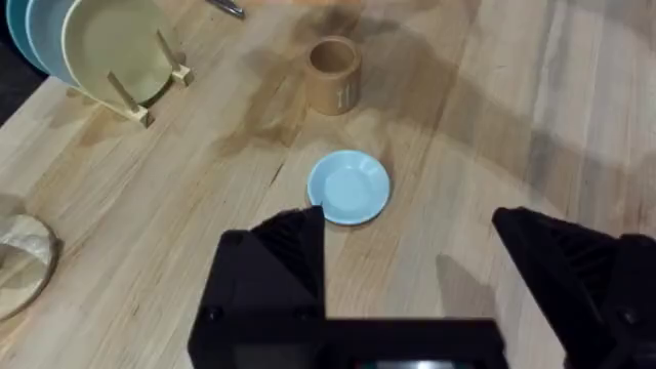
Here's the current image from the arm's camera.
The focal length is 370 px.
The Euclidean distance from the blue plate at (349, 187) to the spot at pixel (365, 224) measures 0.041m.
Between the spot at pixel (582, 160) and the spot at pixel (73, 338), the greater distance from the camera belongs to the spot at pixel (582, 160).
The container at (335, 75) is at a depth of 0.359m.
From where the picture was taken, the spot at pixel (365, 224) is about 0.350m away.
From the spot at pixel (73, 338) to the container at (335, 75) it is 0.326m.
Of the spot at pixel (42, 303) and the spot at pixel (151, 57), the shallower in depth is the spot at pixel (42, 303).
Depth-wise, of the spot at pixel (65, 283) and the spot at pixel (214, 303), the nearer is the spot at pixel (214, 303).
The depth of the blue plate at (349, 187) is 0.365m.
